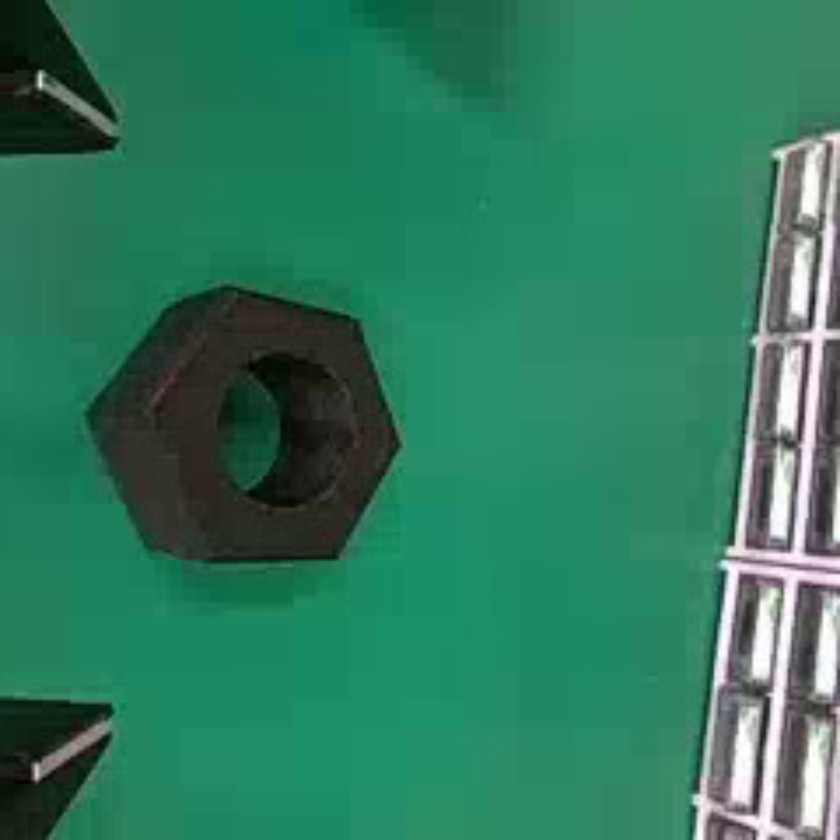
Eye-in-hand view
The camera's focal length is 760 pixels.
Compute the depth of the black hexagonal nut in camera coordinates. Round it.
About 23 cm from the camera.
How much is the width of the black hexagonal nut? Round it.
I'd estimate 10 cm.
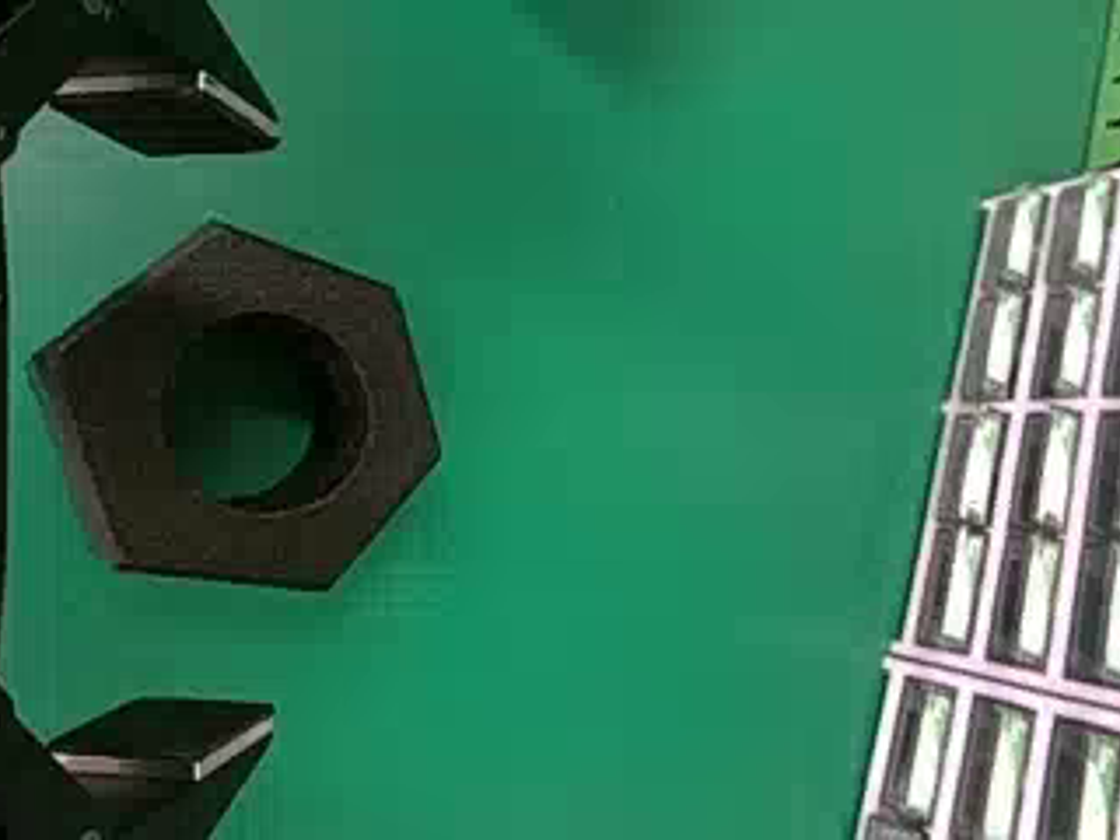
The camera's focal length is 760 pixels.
Compute the depth of the black hexagonal nut in camera coordinates. Round it.
About 19 cm from the camera.
